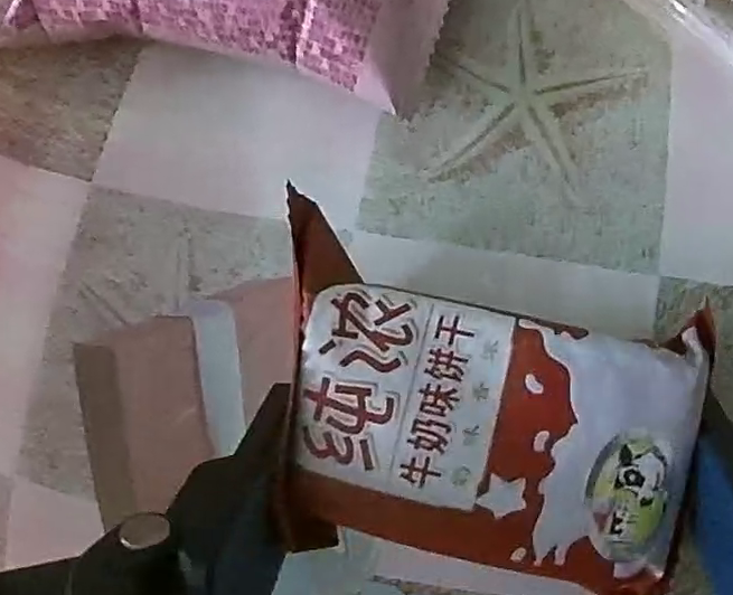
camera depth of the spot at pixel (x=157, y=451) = 135 millimetres
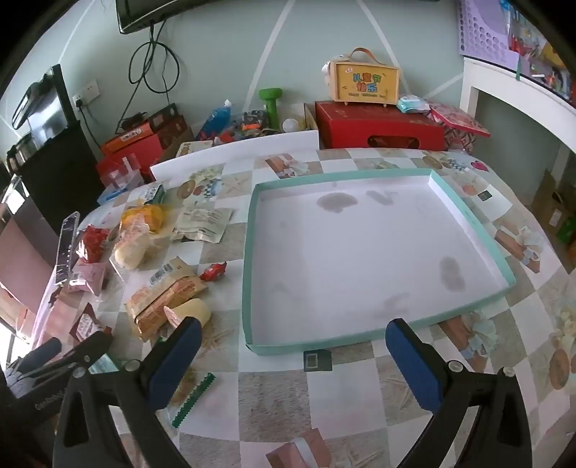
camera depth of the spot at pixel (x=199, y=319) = 194 millimetres
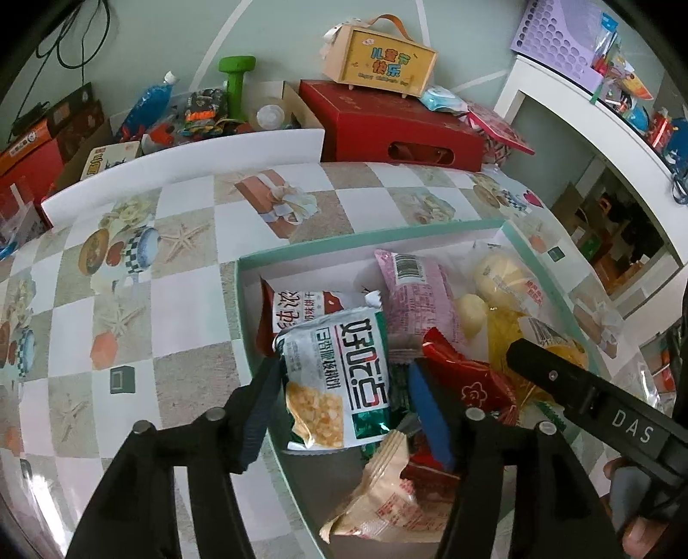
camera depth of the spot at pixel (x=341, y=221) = 242 millimetres
